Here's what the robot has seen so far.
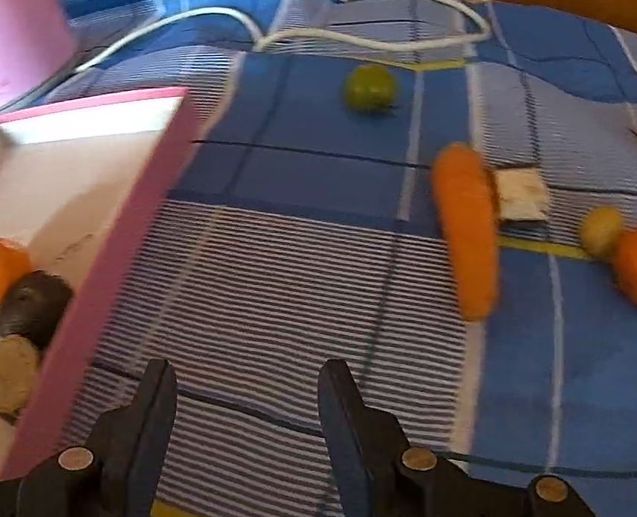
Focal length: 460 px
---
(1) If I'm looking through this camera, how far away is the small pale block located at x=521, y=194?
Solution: about 20.0 cm
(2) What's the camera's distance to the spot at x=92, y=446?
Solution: about 7.7 cm
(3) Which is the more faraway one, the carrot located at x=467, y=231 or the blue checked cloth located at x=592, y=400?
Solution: the carrot
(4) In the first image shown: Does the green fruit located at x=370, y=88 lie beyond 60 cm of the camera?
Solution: no
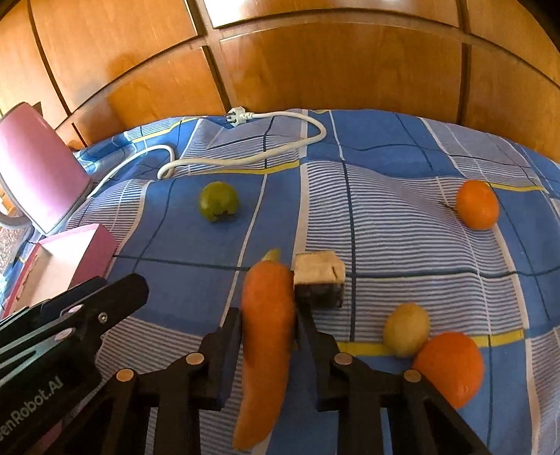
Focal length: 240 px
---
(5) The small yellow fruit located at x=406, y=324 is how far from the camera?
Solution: about 9.4 cm
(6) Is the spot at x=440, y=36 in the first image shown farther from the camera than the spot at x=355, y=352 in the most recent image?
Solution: yes
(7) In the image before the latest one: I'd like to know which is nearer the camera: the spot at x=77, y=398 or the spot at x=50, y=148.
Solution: the spot at x=77, y=398
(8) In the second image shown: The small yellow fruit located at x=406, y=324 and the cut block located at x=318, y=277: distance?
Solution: about 5.1 cm
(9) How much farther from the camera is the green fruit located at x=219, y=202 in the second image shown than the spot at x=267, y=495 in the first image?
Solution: 3.6 cm
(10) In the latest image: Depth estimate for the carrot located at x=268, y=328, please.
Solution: about 10.2 cm
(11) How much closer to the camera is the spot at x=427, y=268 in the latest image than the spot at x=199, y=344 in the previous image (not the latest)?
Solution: 5.4 cm
